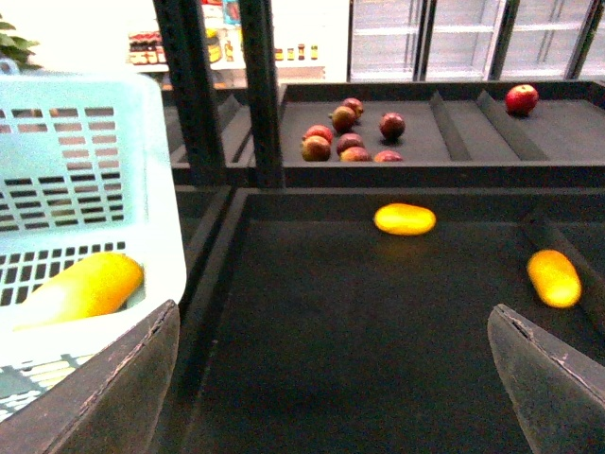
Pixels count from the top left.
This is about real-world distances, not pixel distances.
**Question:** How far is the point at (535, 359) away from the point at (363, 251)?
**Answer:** About 0.684 meters.

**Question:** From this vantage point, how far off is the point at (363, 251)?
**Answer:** About 0.761 meters.

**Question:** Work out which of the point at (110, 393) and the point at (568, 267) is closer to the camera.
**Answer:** The point at (110, 393).

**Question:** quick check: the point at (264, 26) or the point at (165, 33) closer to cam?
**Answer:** The point at (165, 33).

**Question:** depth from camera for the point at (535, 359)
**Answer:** About 0.081 meters.

